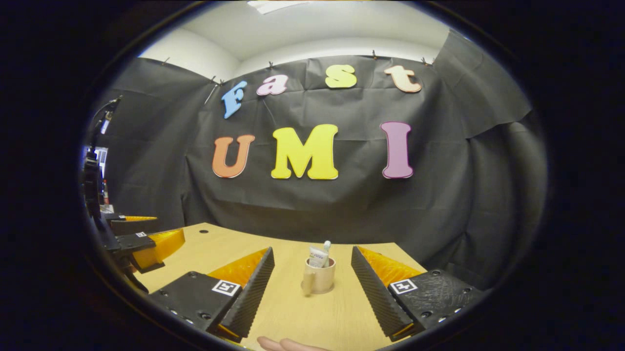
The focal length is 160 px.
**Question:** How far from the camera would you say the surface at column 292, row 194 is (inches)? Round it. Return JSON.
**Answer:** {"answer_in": 31}

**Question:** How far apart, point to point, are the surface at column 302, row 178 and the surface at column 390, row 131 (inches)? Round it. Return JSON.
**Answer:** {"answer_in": 19}

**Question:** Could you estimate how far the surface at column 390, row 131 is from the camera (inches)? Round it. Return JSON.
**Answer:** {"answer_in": 25}

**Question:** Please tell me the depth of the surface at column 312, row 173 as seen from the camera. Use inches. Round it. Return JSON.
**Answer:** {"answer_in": 30}

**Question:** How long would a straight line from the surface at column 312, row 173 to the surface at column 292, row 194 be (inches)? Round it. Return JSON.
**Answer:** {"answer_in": 6}

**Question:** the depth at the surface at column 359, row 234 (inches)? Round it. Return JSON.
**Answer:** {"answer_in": 28}

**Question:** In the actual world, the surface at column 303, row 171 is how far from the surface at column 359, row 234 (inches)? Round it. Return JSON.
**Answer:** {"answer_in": 17}

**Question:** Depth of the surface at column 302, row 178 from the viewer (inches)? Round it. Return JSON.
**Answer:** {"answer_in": 31}

